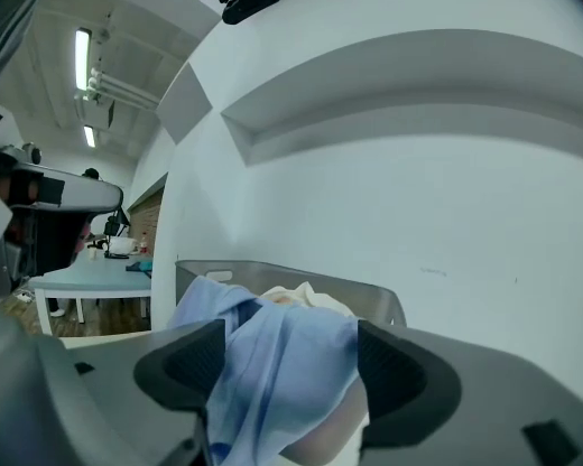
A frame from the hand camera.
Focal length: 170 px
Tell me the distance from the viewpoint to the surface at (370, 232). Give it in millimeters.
Roughly 332 millimeters from the viewpoint.

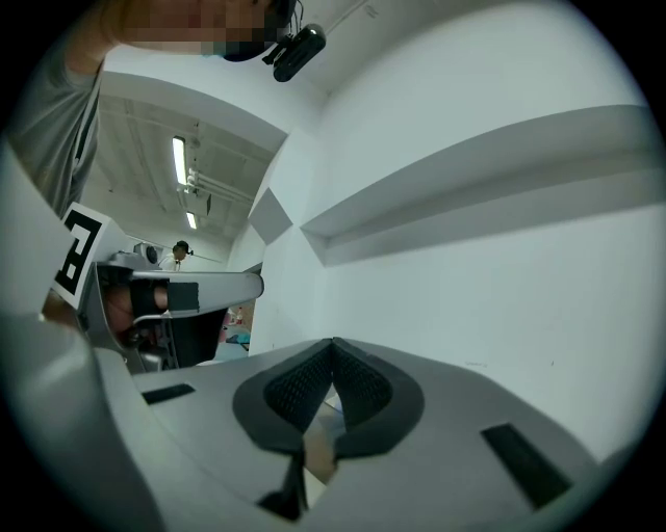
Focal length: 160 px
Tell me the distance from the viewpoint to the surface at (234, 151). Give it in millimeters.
Roughly 1711 millimeters from the viewpoint.

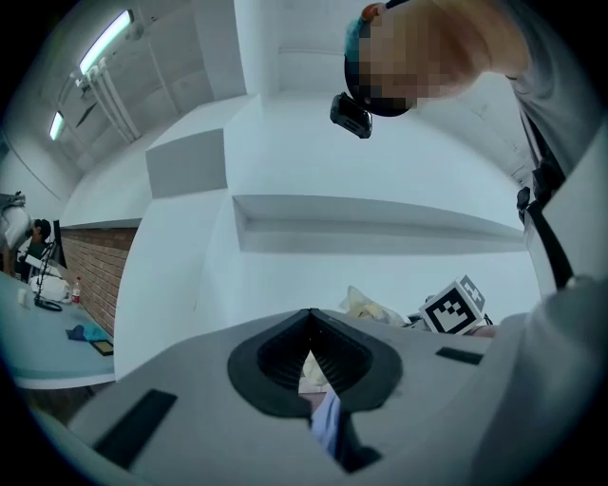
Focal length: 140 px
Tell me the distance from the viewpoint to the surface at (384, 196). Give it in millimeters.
Roughly 463 millimeters from the viewpoint.

